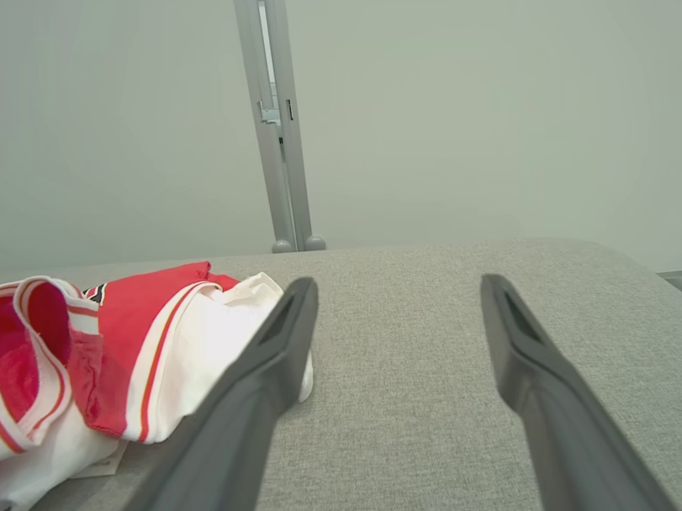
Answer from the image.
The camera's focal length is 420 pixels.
The range from the camera to the spot at x=128, y=363 is 25.7cm.
In camera coordinates, the spot at x=155, y=351 has a depth of 26.3cm.
The spot at x=263, y=137 and the spot at x=210, y=304 differ in depth, and the closer of them is the spot at x=210, y=304.
Along the camera's viewing axis, the spot at x=225, y=96 is 66.2cm out.
The spot at x=77, y=360 lies at roughly 23.6cm from the camera.
The image puts the spot at x=347, y=405 at a depth of 26.8cm.
From the spot at x=155, y=351 to the spot at x=263, y=137 it is 49.8cm.
